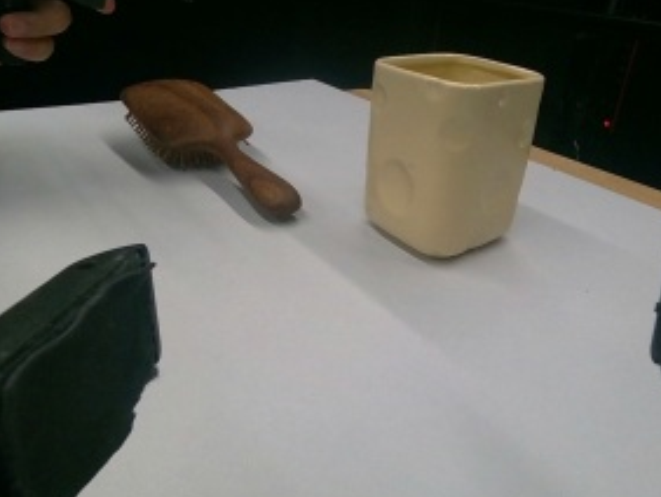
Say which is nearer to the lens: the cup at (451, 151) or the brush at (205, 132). the cup
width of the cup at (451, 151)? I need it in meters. 0.098 meters
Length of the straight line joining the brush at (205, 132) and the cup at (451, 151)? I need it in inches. 8.5 inches
